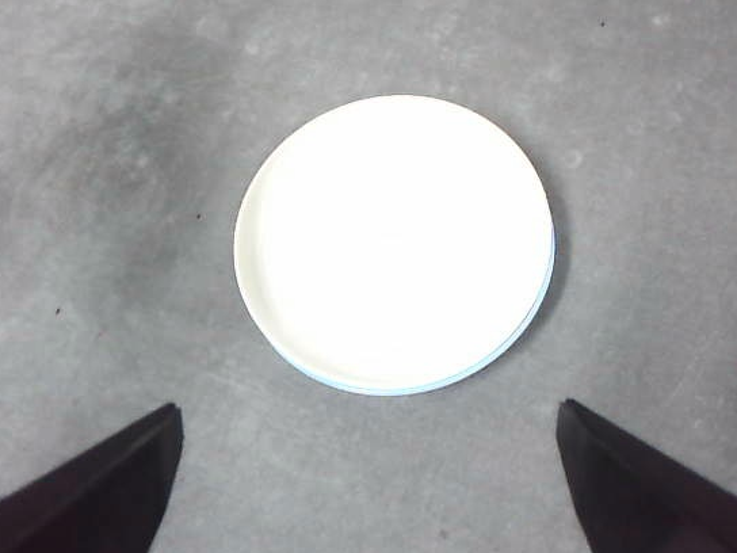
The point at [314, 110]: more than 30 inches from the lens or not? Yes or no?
no

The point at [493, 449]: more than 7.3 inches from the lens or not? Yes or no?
yes

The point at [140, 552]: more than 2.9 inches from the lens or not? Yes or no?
yes

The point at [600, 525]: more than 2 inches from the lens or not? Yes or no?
yes

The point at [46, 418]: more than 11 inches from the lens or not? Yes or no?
yes

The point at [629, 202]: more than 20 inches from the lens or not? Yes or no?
no

